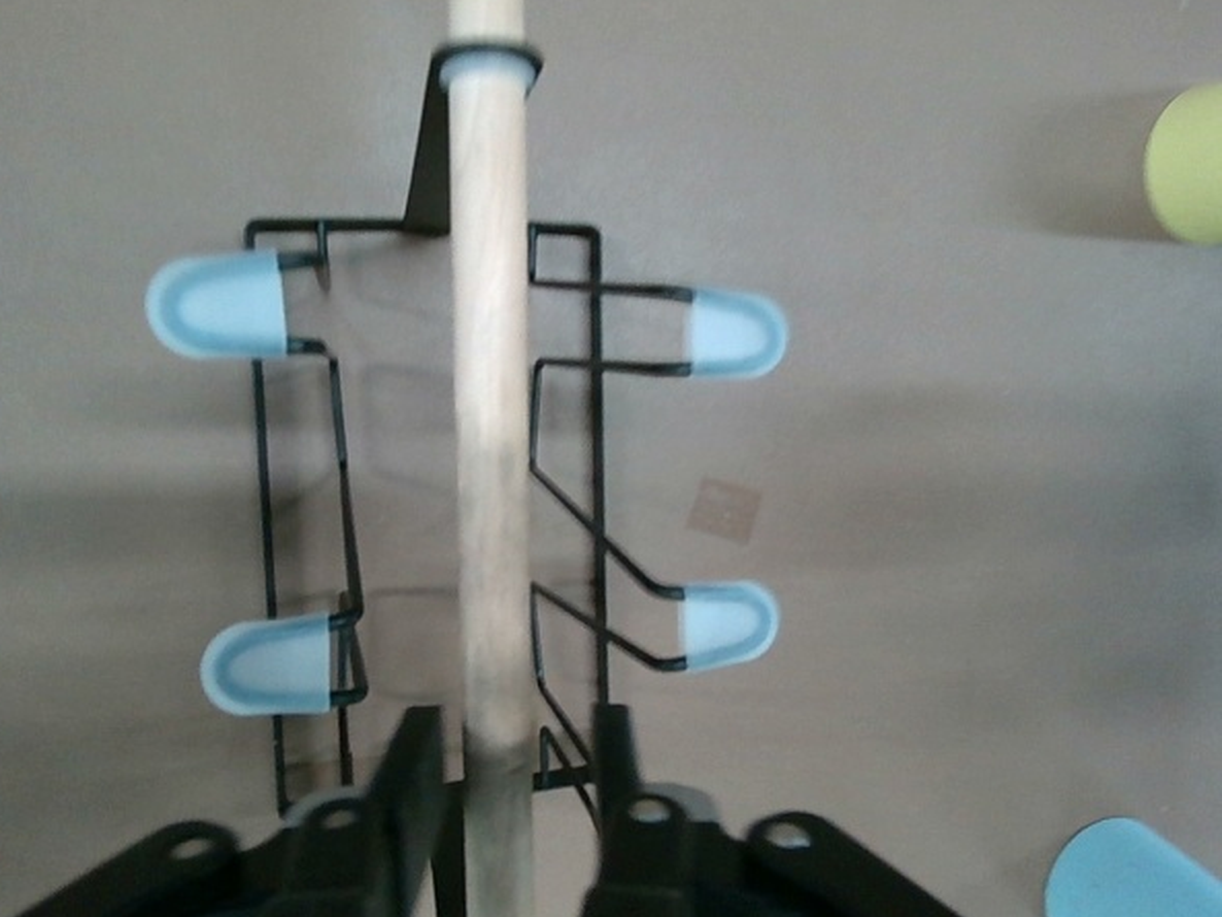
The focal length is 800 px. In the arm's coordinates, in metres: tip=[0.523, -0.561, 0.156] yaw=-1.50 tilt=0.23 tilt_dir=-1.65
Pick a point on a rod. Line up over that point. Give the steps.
Rod: pixel (491, 357)
Spot straight below the gripper: (518, 749)
Gap right in the picture ≈ -0.004 m
Gap up in the picture ≈ 0.081 m
Picture right, in the arm's axes = (cos(yaw), sin(yaw)) = (cos(-1.50), sin(-1.50)) = (0.071, -0.997)
Picture up, in the arm's axes = (-sin(yaw), cos(yaw)) = (0.997, 0.071)
Move = gap right × picture right + gap up × picture up = -0.004 × (0.071, -0.997) + 0.081 × (0.997, 0.071) = (0.080, 0.010) m
New position = tip + move = (0.523, -0.561) + (0.080, 0.010) = (0.603, -0.551) m
Distance to move = √(0.080² + 0.010²) = 0.081 m
Already lined up (within 0.02 m)? 0.081 ≥ 0.02, so no
